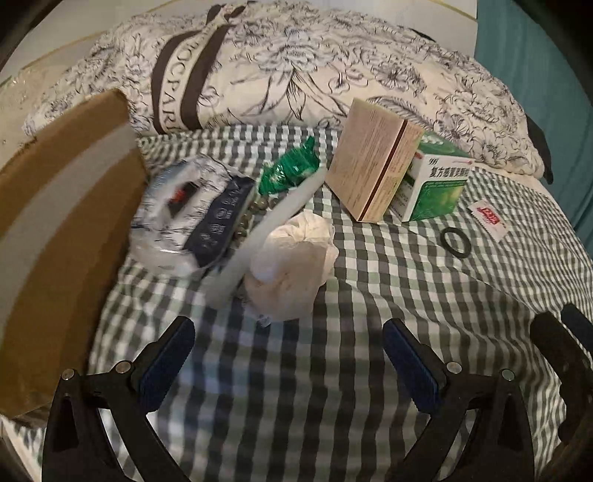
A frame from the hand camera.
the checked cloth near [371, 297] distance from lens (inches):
6.1
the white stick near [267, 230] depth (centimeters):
16.8
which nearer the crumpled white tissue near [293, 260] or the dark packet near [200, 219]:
crumpled white tissue
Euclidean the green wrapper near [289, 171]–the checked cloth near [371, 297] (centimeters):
14.4
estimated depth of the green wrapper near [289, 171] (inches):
8.7
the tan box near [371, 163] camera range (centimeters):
17.5
